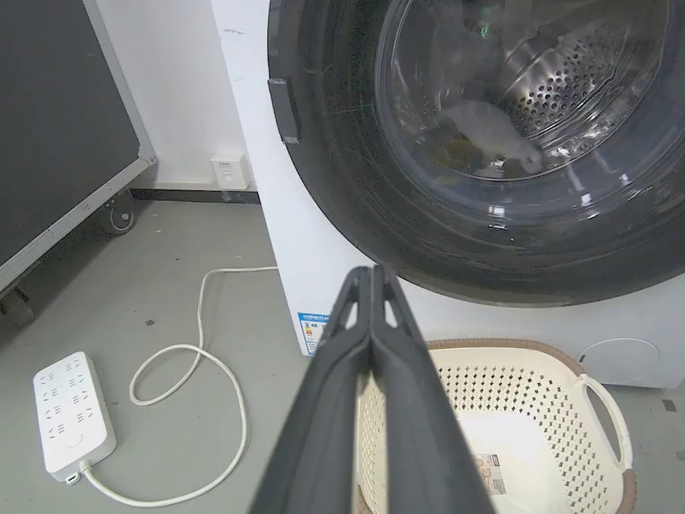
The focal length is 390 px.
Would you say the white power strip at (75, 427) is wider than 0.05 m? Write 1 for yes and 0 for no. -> 1
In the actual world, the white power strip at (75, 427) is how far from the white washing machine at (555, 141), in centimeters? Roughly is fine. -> It comes to 82 cm.
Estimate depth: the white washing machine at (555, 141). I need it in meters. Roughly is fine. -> Somewhere near 0.42 m.
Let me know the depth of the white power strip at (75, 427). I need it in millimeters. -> 604 mm, roughly.
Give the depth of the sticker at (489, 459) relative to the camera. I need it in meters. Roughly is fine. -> The sticker at (489, 459) sits about 0.54 m away.
